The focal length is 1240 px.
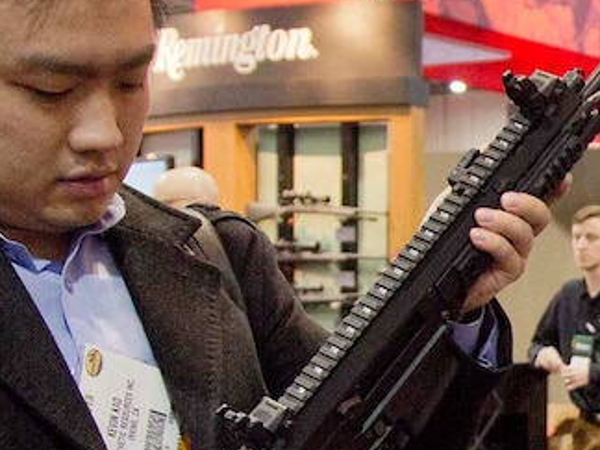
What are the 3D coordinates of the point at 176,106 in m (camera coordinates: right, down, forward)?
(-0.71, -0.70, 7.53)

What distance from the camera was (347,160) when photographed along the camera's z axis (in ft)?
24.1

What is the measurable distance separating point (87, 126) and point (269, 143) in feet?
21.4

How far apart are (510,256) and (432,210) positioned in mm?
109

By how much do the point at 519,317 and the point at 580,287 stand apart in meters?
5.09

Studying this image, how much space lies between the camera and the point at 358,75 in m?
6.47

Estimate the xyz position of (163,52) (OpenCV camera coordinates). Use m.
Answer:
(-0.81, -1.04, 7.75)

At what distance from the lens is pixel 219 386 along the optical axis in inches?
51.1

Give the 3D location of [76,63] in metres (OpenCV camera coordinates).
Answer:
(-0.20, -0.15, 1.17)

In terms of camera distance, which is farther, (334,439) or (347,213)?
(347,213)

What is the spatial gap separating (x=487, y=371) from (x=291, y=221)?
19.7 ft

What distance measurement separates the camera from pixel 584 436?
4.65 m

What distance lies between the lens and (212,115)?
24.1ft

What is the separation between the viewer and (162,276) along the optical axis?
1321 mm

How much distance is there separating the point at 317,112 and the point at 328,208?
1.97 feet

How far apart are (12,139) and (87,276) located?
19 cm

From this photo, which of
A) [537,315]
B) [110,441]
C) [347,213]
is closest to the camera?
[110,441]

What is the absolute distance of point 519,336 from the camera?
9.77 m

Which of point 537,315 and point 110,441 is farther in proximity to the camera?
point 537,315

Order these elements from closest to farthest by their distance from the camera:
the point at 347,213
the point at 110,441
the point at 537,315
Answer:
the point at 110,441 < the point at 347,213 < the point at 537,315

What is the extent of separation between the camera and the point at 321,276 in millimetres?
7216

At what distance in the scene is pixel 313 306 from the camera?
7183 millimetres
